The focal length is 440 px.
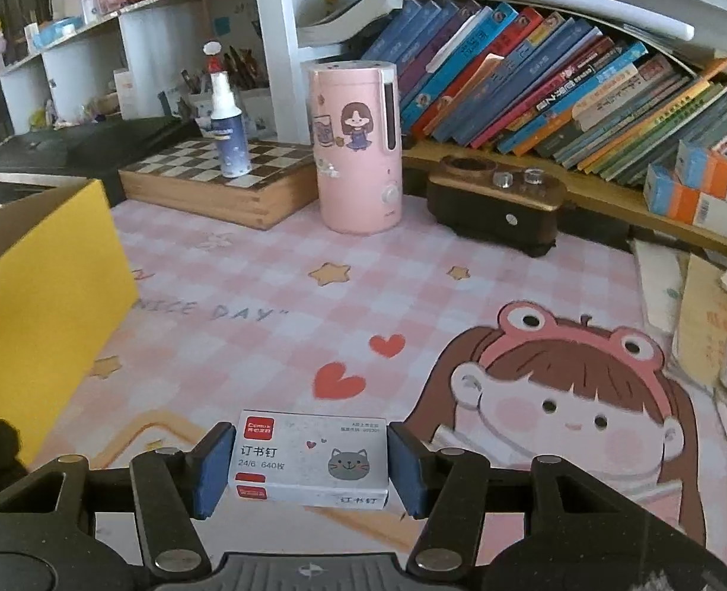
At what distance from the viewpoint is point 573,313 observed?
0.328 meters

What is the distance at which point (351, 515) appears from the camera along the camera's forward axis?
8.01 inches

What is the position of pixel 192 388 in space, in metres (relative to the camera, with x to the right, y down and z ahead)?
(-0.113, 0.061, 0.274)

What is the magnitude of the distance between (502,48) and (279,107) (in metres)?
0.288

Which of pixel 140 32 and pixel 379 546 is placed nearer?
pixel 379 546

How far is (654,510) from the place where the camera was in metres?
0.189

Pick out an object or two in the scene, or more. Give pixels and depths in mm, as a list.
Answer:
- chessboard [217,181]: 453 mm
- staple box [312,463]: 122 mm
- spray bottle [229,128]: 424 mm
- desk mat [264,287]: 366 mm
- humidifier [357,148]: 381 mm
- radio [495,202]: 390 mm

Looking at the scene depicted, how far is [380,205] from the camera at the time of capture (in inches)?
16.46

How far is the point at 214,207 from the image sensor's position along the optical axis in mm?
466

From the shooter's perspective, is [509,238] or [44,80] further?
[44,80]

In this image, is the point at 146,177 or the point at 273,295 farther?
the point at 146,177

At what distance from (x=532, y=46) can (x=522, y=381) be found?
0.382 m

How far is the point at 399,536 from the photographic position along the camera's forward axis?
194mm

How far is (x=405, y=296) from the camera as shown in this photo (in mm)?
349

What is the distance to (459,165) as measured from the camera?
0.426m

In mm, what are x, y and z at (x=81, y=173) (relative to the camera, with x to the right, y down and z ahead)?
(-438, -203, 582)

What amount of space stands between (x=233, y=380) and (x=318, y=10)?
0.544 m

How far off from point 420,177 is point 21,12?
69.64 inches
